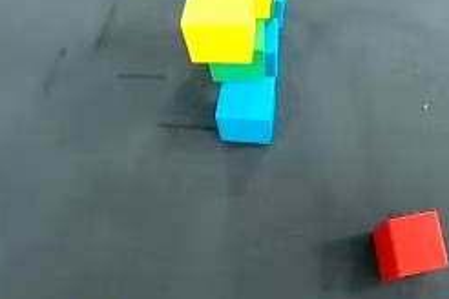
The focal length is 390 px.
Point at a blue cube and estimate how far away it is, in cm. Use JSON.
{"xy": [247, 106], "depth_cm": 20.8}
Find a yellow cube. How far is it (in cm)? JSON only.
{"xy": [218, 24], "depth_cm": 15.7}
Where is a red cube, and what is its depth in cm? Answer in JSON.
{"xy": [409, 241], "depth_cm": 18.6}
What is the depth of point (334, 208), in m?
0.221
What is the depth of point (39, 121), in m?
0.244
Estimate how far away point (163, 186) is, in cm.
22.7
